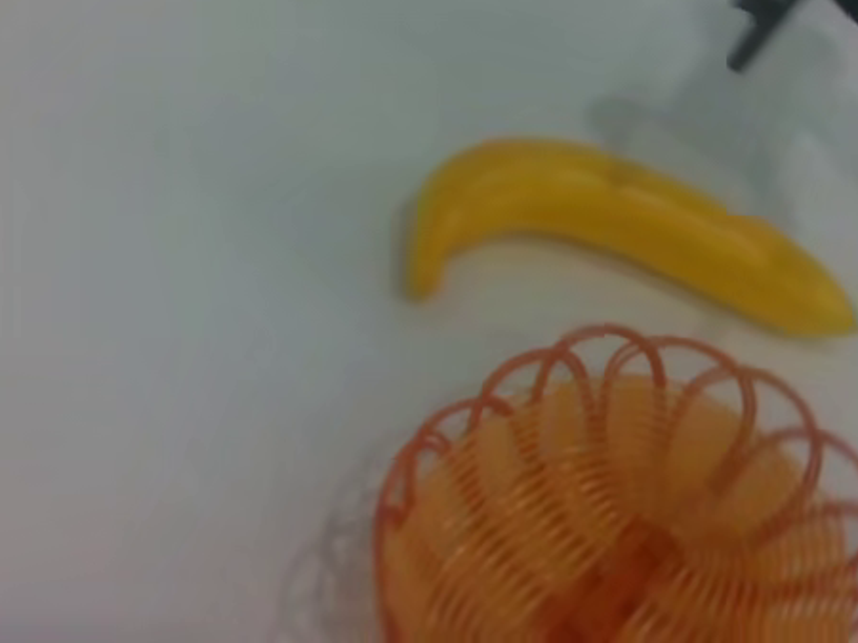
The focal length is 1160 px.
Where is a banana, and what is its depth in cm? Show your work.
Position in the image: (561, 189)
Endpoints: (415, 213), (804, 250)
Size in pixels = sqrt((804 - 415)^2 + (250 - 213)^2) = 391 px
Physical size: about 16.2 cm
Distance = focal length * physical size / size in pixels = 1160 * 16.2 / 391 = 48.1 cm
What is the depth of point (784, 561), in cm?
36.0
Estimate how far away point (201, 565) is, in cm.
33.8
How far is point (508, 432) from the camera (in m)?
0.359
